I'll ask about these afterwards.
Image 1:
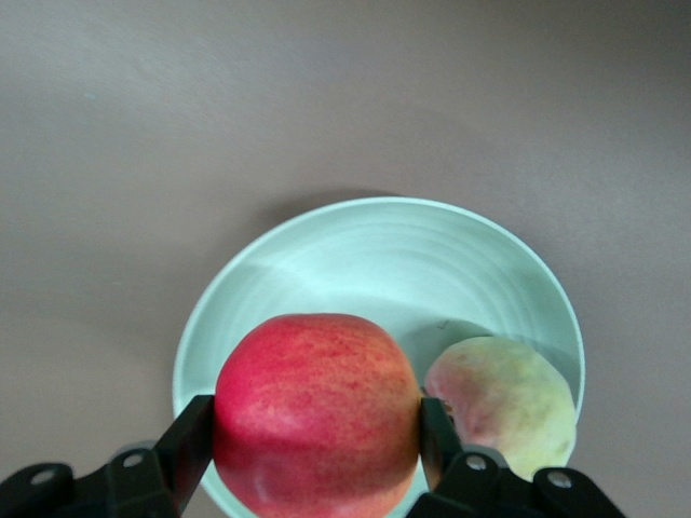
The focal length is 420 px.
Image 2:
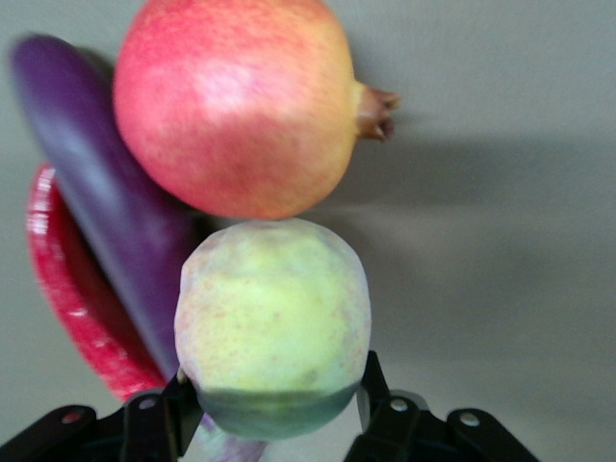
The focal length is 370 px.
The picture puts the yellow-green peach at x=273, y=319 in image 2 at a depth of 0.106 m.
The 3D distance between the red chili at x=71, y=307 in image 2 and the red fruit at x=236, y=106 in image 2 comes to 0.131 m.
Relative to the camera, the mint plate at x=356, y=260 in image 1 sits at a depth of 0.229 m.
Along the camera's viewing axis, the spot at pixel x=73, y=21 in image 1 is 0.201 m out.
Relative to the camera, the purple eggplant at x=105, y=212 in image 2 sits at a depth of 0.135 m.
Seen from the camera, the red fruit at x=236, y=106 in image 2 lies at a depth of 0.088 m.
